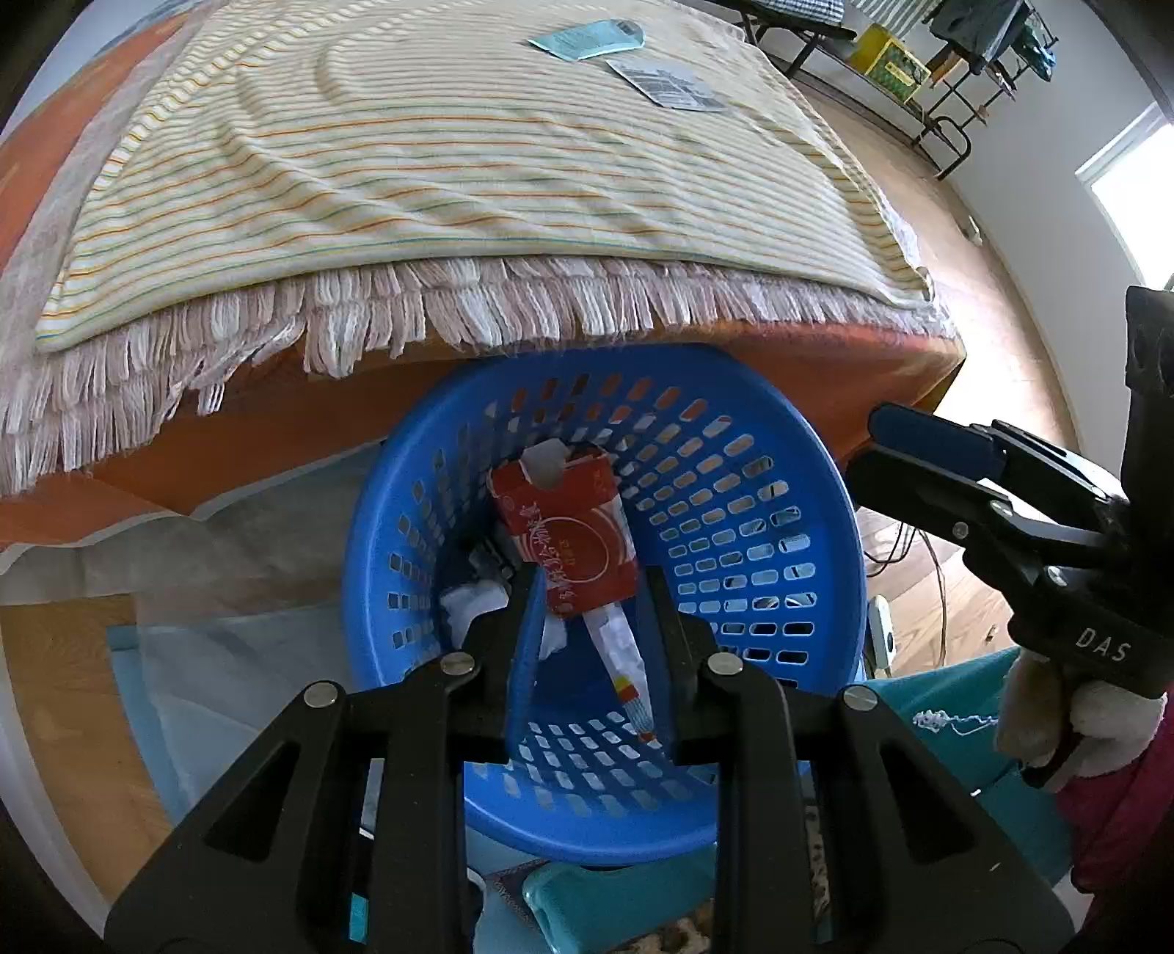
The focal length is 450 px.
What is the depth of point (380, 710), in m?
0.067
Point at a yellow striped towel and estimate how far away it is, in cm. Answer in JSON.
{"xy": [307, 133], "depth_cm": 11.9}
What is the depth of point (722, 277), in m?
0.168
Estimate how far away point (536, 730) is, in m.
0.282
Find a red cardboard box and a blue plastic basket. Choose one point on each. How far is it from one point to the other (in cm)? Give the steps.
Red cardboard box: at (569, 528), depth ~ 32.0 cm
Blue plastic basket: at (735, 498), depth ~ 28.5 cm
Gap across the image ~ 11.2 cm
Depth gap = 32.0 - 28.5 = 3.5 cm
Distance = sqrt(gap across the image**2 + depth gap**2) = sqrt(11.2**2 + 3.5**2) = 11.7 cm
